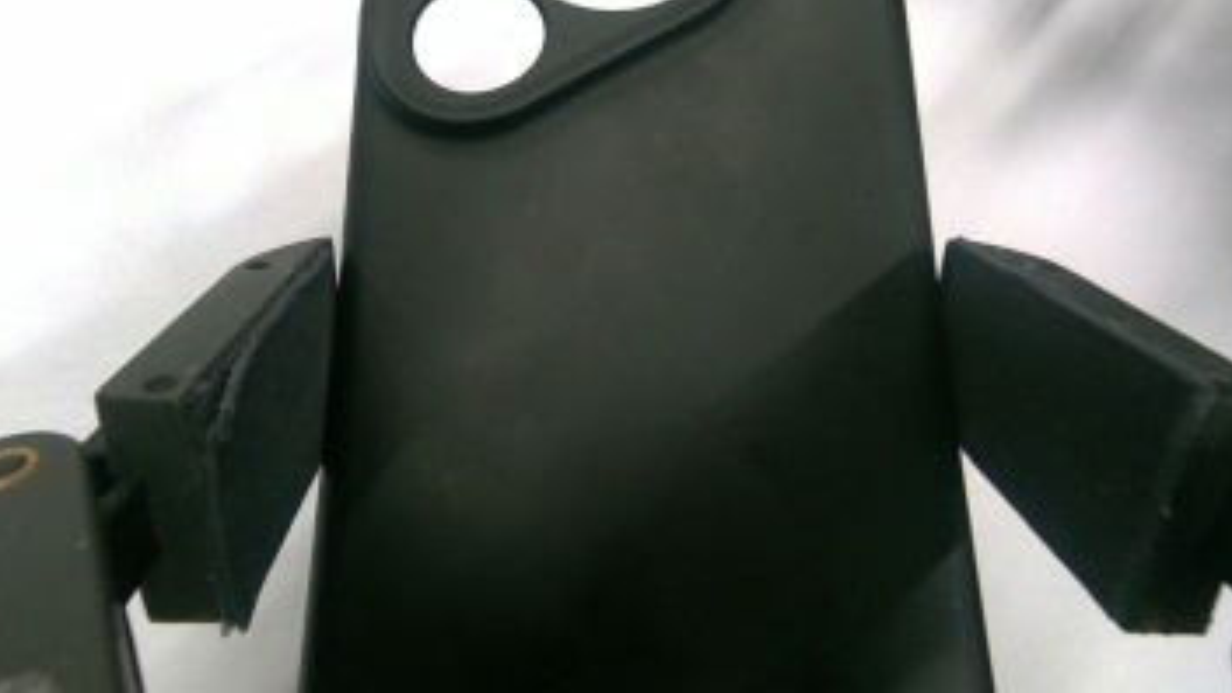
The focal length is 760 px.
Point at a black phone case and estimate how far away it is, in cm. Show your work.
Position in the image: (642, 491)
Edges: (344, 272), (932, 272)
Apparent size = 932 − 344 = 588 px
Physical size ≈ 7.5 cm
Distance = focal length × physical size / apparent size = 760 × 7.5 / 588 = 9.7 cm
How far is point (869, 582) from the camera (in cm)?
8.5
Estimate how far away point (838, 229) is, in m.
0.096
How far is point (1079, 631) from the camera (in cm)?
16.4
